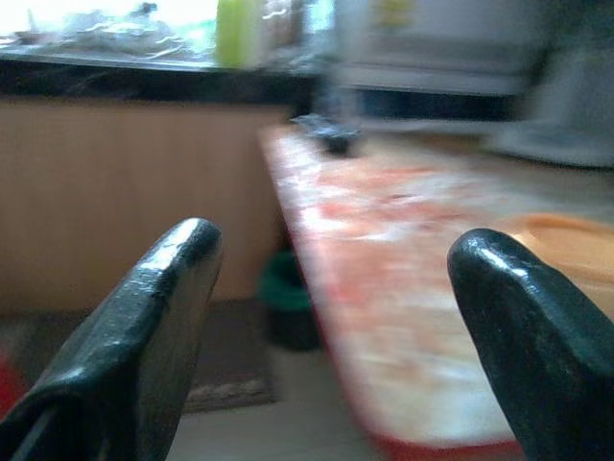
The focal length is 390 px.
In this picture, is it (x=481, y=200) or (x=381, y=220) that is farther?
(x=481, y=200)

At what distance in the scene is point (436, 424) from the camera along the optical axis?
20.0 centimetres

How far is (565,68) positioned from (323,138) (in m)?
0.593

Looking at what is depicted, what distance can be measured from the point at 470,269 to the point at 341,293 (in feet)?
0.726

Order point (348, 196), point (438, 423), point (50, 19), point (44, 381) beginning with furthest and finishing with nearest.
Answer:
point (50, 19)
point (348, 196)
point (438, 423)
point (44, 381)

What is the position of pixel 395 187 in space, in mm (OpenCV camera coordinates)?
(122, -56, 546)

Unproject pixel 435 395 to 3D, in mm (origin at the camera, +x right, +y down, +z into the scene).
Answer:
(71, 94, 217)

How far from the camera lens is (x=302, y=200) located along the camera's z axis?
1.606 ft

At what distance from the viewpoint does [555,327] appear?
0.206 ft

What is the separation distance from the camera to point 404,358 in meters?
0.243

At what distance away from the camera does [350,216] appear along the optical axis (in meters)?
0.447

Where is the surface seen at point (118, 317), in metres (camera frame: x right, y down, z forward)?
(-0.030, 0.014, 0.061)

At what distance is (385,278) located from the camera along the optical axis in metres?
0.330

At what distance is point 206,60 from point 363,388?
1.073m

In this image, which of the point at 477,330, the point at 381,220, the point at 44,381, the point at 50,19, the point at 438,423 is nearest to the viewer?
the point at 44,381

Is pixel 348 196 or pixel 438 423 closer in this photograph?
pixel 438 423

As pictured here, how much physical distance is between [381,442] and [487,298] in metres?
0.148

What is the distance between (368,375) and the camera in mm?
231

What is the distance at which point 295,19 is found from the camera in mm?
1053

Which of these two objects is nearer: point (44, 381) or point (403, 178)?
point (44, 381)

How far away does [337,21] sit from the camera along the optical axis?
1038mm

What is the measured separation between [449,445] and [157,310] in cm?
18.7

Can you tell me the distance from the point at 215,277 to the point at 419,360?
0.182 metres
